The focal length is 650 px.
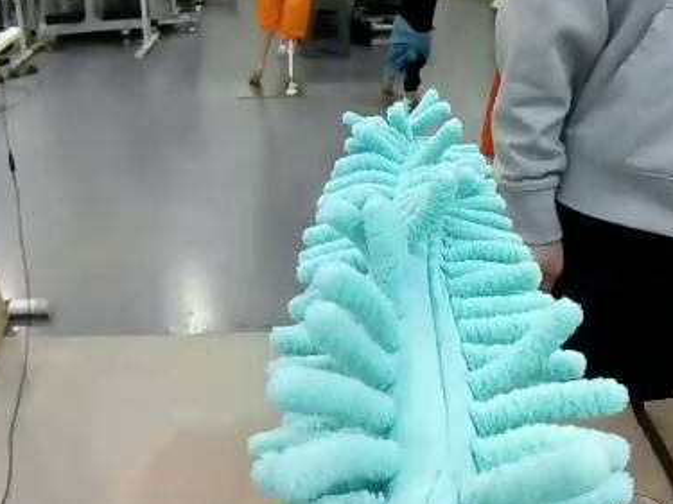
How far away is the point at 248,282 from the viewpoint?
204.8 centimetres

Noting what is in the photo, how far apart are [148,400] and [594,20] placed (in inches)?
56.18

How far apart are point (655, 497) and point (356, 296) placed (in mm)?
410

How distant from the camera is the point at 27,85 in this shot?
12.063 ft

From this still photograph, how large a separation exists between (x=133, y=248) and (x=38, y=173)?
0.853 meters

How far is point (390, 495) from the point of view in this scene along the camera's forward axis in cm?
8.7

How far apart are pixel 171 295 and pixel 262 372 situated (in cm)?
46.3

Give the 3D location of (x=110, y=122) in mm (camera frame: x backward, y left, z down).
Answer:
(-3121, 1152, -655)

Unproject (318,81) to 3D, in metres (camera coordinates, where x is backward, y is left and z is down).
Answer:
(-3.577, 0.110, -0.962)

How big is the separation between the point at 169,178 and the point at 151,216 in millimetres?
307

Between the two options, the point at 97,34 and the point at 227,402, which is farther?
the point at 97,34

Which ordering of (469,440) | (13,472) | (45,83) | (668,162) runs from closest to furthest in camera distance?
(469,440) → (668,162) → (13,472) → (45,83)

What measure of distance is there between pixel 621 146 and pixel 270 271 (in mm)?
1588

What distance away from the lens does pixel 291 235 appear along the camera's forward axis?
2.268 metres

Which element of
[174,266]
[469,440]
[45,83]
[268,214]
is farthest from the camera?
[45,83]

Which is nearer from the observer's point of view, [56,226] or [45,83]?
[56,226]

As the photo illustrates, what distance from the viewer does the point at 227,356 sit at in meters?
1.764

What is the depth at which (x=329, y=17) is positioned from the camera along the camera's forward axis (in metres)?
4.015

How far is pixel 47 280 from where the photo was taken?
2.046 meters

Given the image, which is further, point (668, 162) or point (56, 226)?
point (56, 226)

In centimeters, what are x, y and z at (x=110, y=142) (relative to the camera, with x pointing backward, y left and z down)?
(-292.6, 107.5, -51.9)

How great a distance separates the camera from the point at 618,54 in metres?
0.570

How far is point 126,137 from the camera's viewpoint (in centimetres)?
297.7
